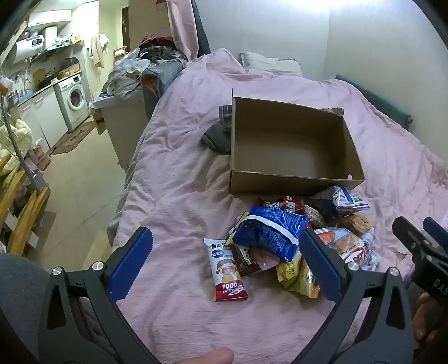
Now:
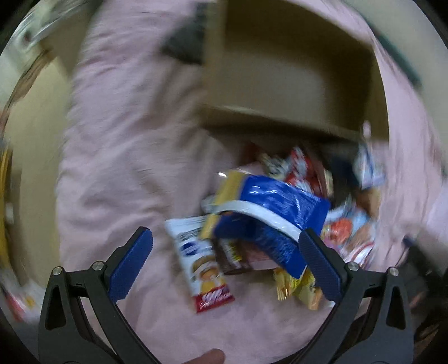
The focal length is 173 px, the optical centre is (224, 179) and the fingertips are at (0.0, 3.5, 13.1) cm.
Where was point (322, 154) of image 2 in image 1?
[312, 201]
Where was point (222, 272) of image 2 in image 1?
[238, 271]
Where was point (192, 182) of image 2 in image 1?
[222, 221]
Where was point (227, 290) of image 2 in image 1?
[242, 285]
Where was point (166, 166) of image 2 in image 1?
[206, 210]
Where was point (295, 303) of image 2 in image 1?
[300, 307]
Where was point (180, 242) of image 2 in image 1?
[210, 249]
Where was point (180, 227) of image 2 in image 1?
[212, 242]
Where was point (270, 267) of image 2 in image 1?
[273, 265]
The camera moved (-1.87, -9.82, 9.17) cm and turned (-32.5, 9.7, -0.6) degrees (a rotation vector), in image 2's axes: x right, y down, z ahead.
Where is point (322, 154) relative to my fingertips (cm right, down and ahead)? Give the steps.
Match in image 1: (312, 201)
Lens distortion: too large to triangulate
Depth ≈ 20.9 cm
Right of the camera ≈ 13.5 cm
Down from the camera ≈ -3.5 cm
Offset = (right, down, depth) − fingertips = (13.5, -3.5, 20.9) − (0.0, 3.5, 13.1) = (13.5, -7.0, 7.8) cm
Is that point where the fingertips would close? no
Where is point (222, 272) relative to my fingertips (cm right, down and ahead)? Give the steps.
Match in image 1: (238, 271)
Lens distortion: large, but it has little effect on this depth
With the camera's turn undone = (238, 271) rotated by (32.5, -9.7, 0.6) degrees = (208, 165)
Disparity in y = 165 − 272 = -107 px
Pixels from centre = 165 − 179 = -14 px
Depth = (focal length × move down − pixels from centre × move ahead) ÷ disparity = (173 × (-9.82) − (-14) × 9.17) ÷ (-107) = (-1698.86 − (-128.38)) ÷ (-107) = -1570.48 ÷ (-107) = 14.7 cm
Right of the camera ≈ -0.2 cm
Down from the camera ≈ 8.7 cm
Offset = (right, down, depth) − fingertips = (-0.2, 8.7, 14.7) − (0.0, 3.5, 13.1) = (-0.2, 5.2, 1.6) cm
Is that point where the fingertips would close? no
